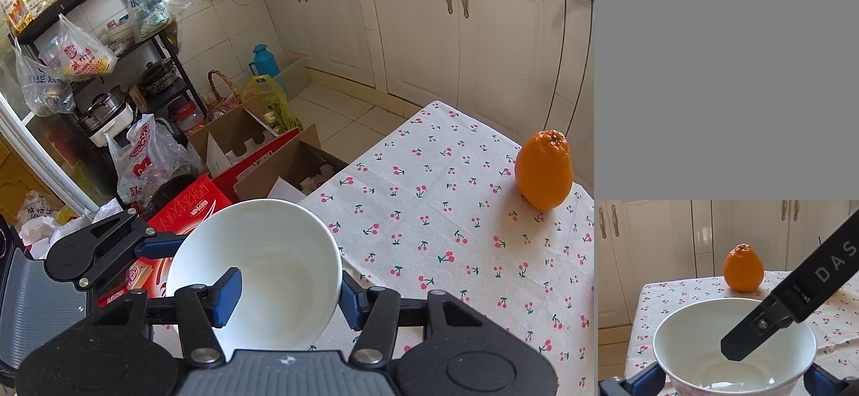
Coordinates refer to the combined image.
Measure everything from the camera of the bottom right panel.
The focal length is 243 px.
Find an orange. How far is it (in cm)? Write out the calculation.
Location: (743, 270)
Edges: (730, 251), (755, 289)
Size in pixels = √((755 - 730)² + (289 - 251)²) = 45 px
Actual size ≈ 8.9 cm
Depth = focal length · actual size / size in pixels = 243 · 8.9 / 45 = 48.1 cm
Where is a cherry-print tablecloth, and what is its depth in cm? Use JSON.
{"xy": [851, 316], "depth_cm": 40.9}
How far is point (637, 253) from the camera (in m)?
1.00
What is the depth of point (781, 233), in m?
1.13
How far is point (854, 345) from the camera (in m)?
0.34
